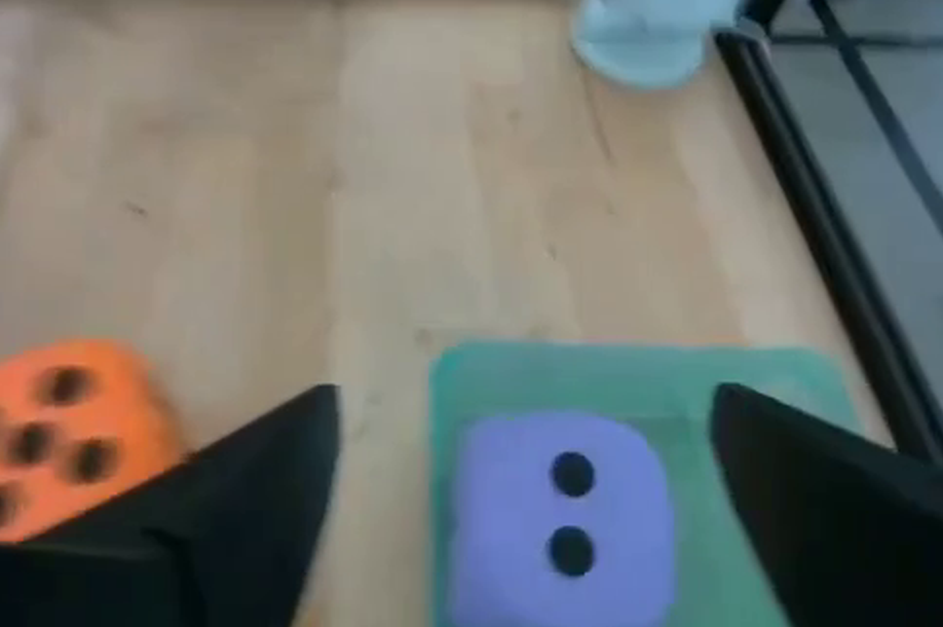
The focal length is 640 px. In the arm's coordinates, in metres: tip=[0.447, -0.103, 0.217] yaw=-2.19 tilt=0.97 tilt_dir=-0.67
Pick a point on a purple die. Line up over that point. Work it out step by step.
Purple die: at (556, 520)
Going straight down, the gripper lands at: (465, 578)
Error right in the picture ≈ 0.031 m
Error up in the picture ≈ 0.018 m
Picture right, in the arm's axes = (cos(yaw), sin(yaw)) = (cos(-2.19), sin(-2.19)) = (-0.580, -0.814)
Picture up, in the arm's axes = (-sin(yaw), cos(yaw)) = (0.814, -0.580)
Move = error right × picture right + error up × picture up = 0.031 × (-0.580, -0.814) + 0.018 × (0.814, -0.580) = (-0.003, -0.036) m
Goal = tip + move = (0.447, -0.103) + (-0.003, -0.036) = (0.444, -0.139) m
Distance to move = √((-0.003)² + (-0.036)²) = 0.036 m
Already lined up (within 0.02 m)? 0.036 ≥ 0.02, so no
